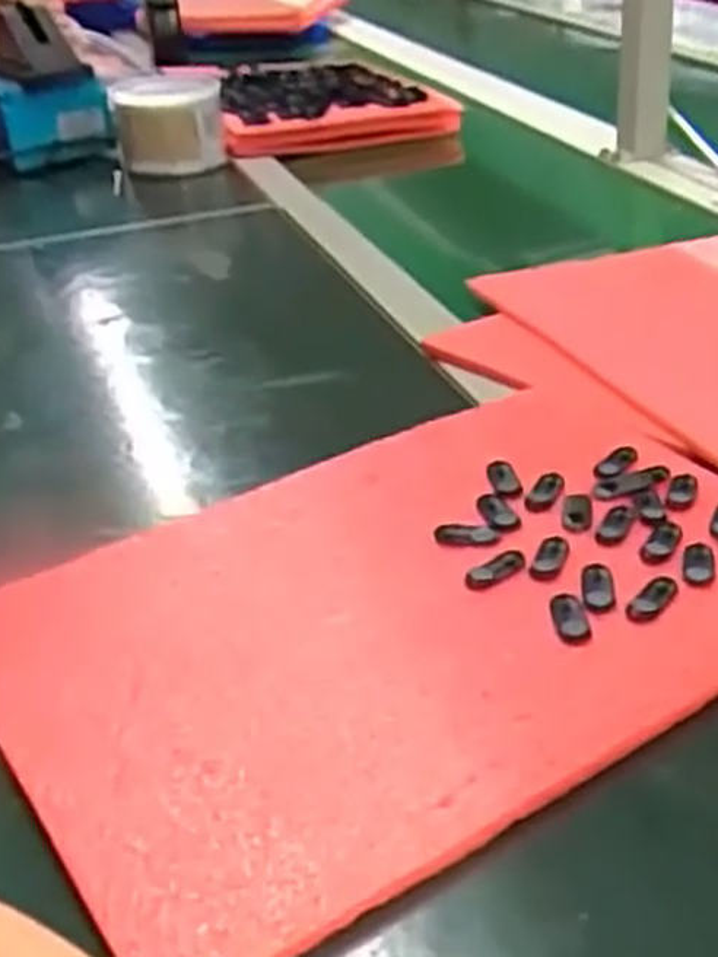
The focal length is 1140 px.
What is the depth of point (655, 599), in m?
0.491
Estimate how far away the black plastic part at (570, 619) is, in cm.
48.2
